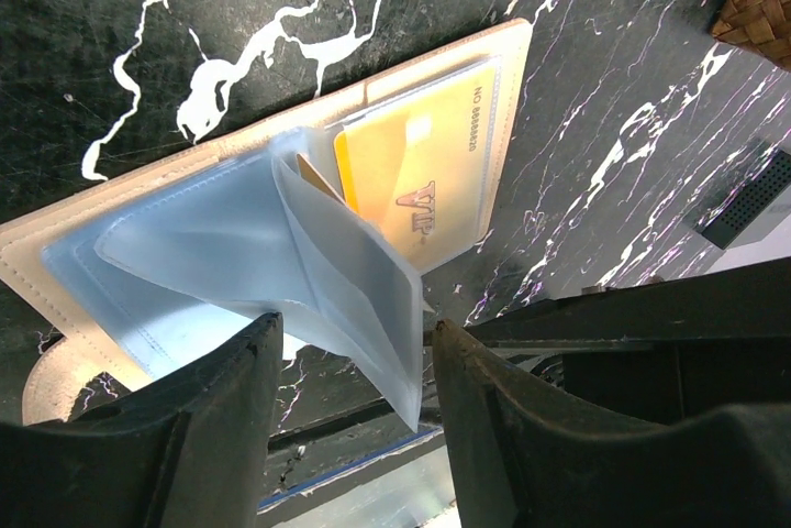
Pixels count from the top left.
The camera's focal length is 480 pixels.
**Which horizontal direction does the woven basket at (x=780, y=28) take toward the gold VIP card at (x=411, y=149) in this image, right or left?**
left

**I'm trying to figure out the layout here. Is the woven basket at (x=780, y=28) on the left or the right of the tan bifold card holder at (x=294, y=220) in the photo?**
right

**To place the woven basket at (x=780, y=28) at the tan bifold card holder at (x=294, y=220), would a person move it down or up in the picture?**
down

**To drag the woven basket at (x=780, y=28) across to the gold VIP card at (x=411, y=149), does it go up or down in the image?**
down

